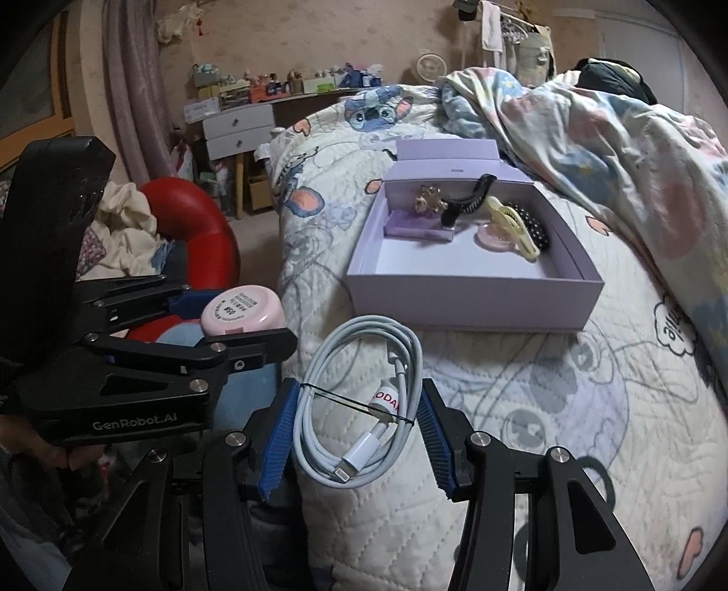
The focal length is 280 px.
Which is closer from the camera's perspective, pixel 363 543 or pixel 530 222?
pixel 363 543

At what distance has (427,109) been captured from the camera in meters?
0.727

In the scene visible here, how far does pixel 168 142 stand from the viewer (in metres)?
1.181

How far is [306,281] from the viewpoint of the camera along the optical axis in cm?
29.6

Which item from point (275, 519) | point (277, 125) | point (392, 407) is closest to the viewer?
point (392, 407)

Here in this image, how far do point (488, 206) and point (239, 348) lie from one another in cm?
34.6

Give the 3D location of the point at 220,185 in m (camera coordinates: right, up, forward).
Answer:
(-0.803, 0.724, 1.366)

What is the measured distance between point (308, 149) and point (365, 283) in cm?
53.3

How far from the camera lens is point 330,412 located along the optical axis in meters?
0.200

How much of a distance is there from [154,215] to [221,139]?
2.785 ft

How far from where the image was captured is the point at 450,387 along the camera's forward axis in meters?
0.206

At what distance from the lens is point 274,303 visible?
149 mm

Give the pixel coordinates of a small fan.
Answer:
(430, 67)

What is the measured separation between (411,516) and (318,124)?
2.774ft

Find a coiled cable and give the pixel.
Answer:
(359,400)

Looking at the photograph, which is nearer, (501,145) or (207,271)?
(501,145)

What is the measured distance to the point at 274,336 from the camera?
0.447ft

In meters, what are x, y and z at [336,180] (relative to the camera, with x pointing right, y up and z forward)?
(-0.043, 0.240, 0.478)

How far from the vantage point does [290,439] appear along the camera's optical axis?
0.313ft

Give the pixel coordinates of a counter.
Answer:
[292, 102]
